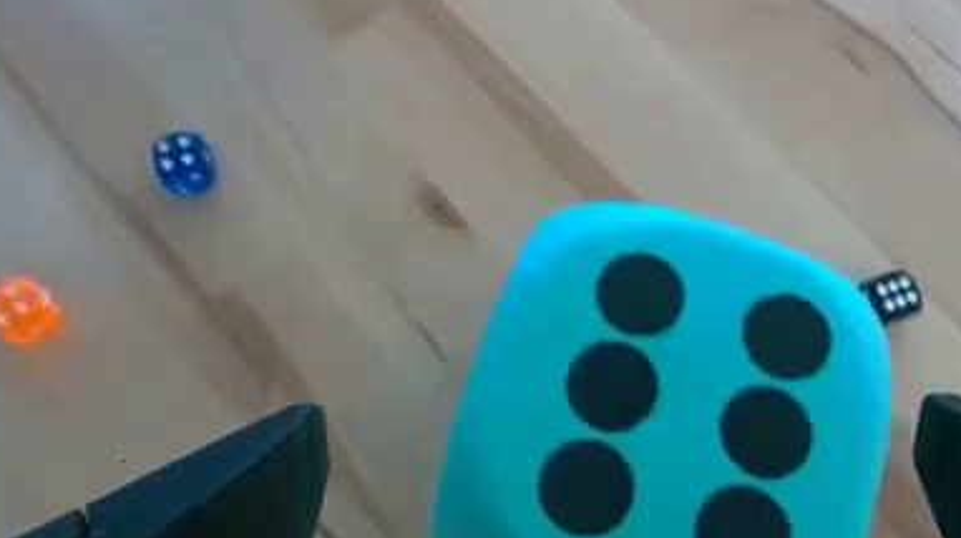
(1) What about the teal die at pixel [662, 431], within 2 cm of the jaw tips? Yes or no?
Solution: no
